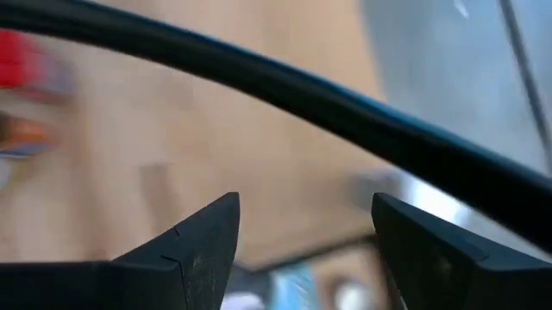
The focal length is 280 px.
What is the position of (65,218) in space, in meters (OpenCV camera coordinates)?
(-0.298, 0.086, 0.383)

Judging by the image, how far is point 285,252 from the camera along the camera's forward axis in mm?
426

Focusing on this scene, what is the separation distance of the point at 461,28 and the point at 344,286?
4.969 feet

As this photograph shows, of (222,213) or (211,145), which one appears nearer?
(222,213)

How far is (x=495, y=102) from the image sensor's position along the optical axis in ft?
4.555

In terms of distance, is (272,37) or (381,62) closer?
(272,37)

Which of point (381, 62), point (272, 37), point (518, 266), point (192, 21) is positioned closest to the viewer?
point (518, 266)

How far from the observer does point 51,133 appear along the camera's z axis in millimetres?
389

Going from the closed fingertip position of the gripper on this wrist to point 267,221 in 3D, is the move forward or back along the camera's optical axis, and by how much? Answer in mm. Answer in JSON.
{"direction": "forward", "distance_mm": 319}

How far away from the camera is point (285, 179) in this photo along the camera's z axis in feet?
1.438

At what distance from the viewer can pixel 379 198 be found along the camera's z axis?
10.0cm

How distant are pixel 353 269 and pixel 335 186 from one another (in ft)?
0.444

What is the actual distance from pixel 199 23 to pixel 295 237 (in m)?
0.366

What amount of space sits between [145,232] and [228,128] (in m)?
0.193

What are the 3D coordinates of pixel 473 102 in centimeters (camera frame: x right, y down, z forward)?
(95.6, -26.9, 136.5)

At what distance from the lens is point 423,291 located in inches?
2.93

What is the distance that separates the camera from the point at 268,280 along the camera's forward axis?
41.4 centimetres

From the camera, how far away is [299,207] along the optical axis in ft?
1.436

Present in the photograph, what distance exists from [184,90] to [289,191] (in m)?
0.224

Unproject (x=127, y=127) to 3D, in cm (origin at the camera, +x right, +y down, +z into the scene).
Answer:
(-22.4, -4.2, 40.6)

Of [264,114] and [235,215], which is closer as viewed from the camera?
[235,215]

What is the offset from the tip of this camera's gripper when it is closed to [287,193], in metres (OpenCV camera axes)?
(0.001, 0.039, 0.328)

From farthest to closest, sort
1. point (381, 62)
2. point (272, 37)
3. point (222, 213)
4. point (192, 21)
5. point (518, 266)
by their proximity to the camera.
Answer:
1. point (381, 62)
2. point (192, 21)
3. point (272, 37)
4. point (222, 213)
5. point (518, 266)

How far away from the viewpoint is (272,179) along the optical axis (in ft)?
1.427

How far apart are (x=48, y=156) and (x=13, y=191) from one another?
0.206ft

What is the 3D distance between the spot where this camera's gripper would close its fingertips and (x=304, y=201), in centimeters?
33.7

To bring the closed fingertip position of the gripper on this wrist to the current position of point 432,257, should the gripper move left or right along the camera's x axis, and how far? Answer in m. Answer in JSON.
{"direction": "right", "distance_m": 0.028}
